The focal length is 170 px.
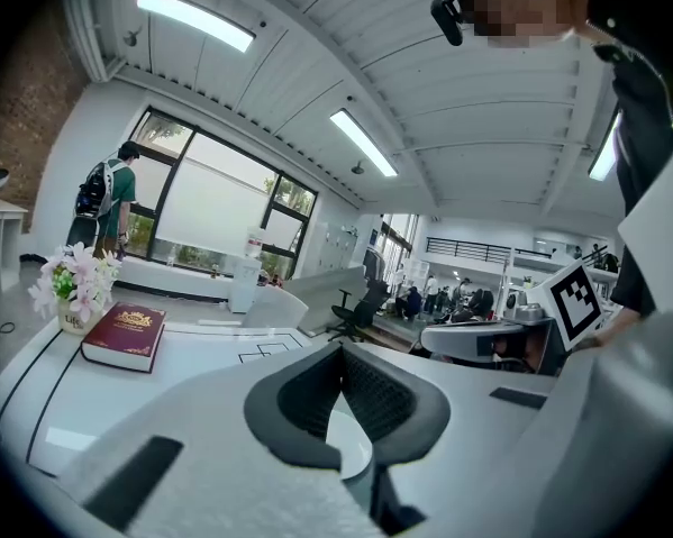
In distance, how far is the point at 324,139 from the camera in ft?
7.416

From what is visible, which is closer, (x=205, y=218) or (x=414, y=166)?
(x=414, y=166)

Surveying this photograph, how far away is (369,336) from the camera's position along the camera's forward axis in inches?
108.02

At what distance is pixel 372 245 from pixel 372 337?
9.251 feet

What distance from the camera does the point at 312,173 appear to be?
3050mm

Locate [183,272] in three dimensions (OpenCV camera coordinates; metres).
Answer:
(-2.295, 0.079, 2.067)

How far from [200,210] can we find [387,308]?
13.752ft

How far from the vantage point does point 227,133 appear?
1960 mm

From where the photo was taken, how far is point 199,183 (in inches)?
83.15

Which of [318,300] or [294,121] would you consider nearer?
[294,121]

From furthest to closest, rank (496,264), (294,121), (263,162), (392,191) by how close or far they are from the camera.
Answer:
1. (496,264)
2. (392,191)
3. (263,162)
4. (294,121)

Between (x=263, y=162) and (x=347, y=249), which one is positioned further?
(x=347, y=249)

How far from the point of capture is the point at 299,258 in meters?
3.639

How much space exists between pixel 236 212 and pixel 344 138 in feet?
7.141

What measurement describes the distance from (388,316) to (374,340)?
3.766ft

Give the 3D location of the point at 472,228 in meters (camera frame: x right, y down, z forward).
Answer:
(4.451, -1.281, 4.574)

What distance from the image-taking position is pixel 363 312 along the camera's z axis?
258.9 cm

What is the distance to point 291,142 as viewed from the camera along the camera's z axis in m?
2.457

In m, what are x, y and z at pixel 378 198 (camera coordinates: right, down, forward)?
(0.996, -1.697, 3.802)

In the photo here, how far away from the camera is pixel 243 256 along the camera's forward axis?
238.0cm

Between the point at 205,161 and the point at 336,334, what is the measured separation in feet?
11.823

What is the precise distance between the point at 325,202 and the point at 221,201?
2036mm

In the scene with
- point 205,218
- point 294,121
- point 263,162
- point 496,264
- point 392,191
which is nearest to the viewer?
point 294,121
